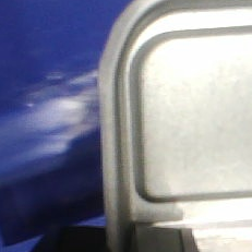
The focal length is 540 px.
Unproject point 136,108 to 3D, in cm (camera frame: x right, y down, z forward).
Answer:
(0.2, -0.4, 11.4)

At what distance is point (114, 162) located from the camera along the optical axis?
0.111m

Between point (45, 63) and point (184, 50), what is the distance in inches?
7.87

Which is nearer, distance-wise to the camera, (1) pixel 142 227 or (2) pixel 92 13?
(1) pixel 142 227

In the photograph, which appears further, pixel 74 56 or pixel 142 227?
pixel 74 56

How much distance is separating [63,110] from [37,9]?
0.600 feet

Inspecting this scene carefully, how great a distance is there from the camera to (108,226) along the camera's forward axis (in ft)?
0.362

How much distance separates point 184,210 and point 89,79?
0.638ft

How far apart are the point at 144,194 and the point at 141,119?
0.016m

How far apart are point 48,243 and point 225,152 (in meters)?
0.043

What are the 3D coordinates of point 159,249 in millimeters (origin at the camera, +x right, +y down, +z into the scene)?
(6, 23, 99)

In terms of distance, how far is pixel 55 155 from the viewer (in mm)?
141

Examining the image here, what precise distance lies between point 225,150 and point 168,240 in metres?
0.026

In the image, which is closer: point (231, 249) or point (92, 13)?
point (231, 249)

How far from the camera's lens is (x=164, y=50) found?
4.46 inches

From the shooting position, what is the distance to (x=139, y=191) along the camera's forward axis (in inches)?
4.53

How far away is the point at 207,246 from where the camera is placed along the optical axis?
12.0 centimetres

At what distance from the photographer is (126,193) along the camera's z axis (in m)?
0.113

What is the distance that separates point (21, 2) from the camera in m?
0.309

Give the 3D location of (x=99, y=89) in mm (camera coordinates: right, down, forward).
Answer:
(-5, -7, 111)

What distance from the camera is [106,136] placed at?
11.0 centimetres
